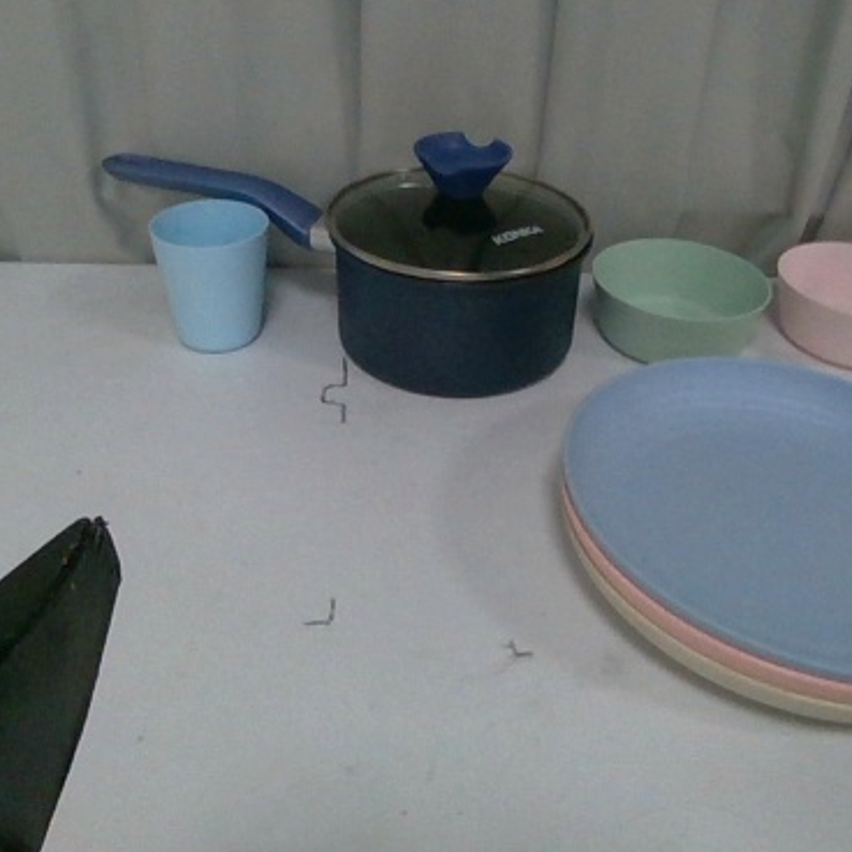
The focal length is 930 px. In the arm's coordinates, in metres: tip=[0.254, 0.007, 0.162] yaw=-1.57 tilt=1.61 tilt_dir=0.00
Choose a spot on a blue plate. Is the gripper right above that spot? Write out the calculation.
Blue plate: pixel (737, 482)
Going straight down, the gripper lands: below the image
Offset right in the image ≈ 0.187 m
Offset up in the image ≈ 0.318 m
Image right, in the arm's axes = (cos(yaw), sin(yaw)) = (cos(-1.57), sin(-1.57)) = (0.001, -1.000)
Image up, in the arm's axes = (-sin(yaw), cos(yaw)) = (1.000, 0.001)
Move = offset right · image right + offset up · image up = 0.187 · (0.001, -1.000) + 0.318 · (1.000, 0.001) = (0.318, -0.187) m
New position = tip + move = (0.254, 0.007) + (0.318, -0.187) = (0.572, -0.180) m
Distance to move = √(0.318² + (-0.187)²) = 0.369 m
Lined up (within 0.02 m)? 0.369 ≥ 0.02, so no
